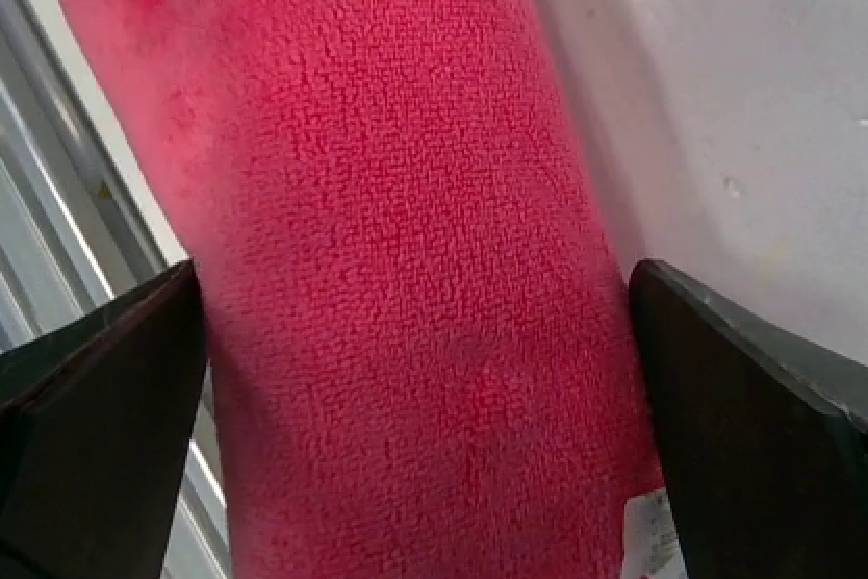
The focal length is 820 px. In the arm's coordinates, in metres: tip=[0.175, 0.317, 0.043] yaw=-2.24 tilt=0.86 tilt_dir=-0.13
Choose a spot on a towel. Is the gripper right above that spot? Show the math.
Towel: at (350, 130)
Where the gripper would land: (421, 278)
Error right in the image ≈ 0.003 m
Error up in the image ≈ 0.029 m
Image right, in the arm's axes = (cos(yaw), sin(yaw)) = (cos(-2.24), sin(-2.24)) = (-0.620, -0.784)
Image up, in the arm's axes = (-sin(yaw), cos(yaw)) = (0.784, -0.620)
Move = error right * image right + error up * image up = 0.003 * (-0.620, -0.784) + 0.029 * (0.784, -0.620) = (0.021, -0.020) m
New position = tip + move = (0.175, 0.317) + (0.021, -0.020) = (0.196, 0.297) m
Length of the move = sqrt(0.021^2 + (-0.020)^2) = 0.029 m
Lined up (within 0.02 m)? 0.029 >= 0.02, so no
